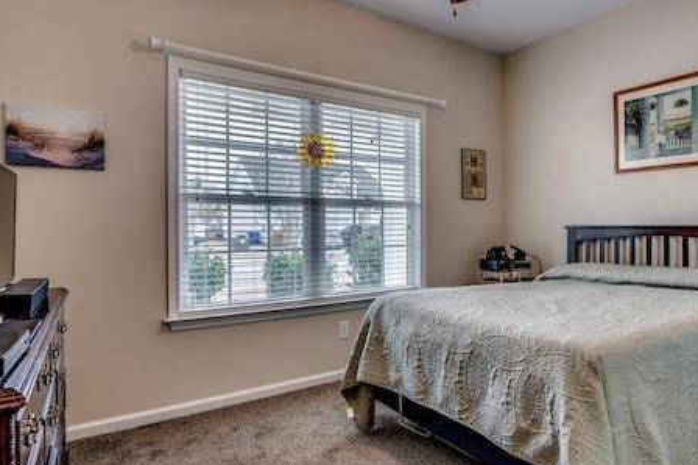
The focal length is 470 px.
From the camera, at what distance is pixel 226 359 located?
3063 millimetres

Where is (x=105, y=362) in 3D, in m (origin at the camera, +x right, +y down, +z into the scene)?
(-1.28, 0.68, 2.74)

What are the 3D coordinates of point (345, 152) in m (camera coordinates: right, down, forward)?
(-0.02, -0.59, 3.44)

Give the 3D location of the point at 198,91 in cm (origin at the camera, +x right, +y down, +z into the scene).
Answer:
(-89, -86, 293)

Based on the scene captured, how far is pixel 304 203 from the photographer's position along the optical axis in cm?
329

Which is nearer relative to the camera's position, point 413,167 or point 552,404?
point 552,404

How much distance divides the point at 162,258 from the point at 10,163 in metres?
0.84

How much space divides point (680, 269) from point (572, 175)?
1252mm

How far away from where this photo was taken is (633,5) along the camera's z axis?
3.08 m

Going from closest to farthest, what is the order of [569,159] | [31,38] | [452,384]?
[452,384], [31,38], [569,159]

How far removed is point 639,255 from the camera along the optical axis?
3064 millimetres

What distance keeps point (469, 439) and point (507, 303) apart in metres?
0.62

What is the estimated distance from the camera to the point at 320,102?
10.8 feet

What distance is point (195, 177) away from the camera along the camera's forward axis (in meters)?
2.95

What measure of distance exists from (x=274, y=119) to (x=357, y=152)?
2.17 feet

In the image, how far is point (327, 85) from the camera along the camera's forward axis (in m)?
3.31

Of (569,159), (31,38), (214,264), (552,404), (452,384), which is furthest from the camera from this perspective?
(569,159)

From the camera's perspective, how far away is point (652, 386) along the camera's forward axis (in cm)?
150

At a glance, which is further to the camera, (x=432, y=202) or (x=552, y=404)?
(x=432, y=202)

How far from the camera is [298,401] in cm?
307

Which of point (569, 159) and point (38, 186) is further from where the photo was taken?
point (569, 159)

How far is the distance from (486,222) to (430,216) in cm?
66

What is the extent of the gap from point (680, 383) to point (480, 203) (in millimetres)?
2647
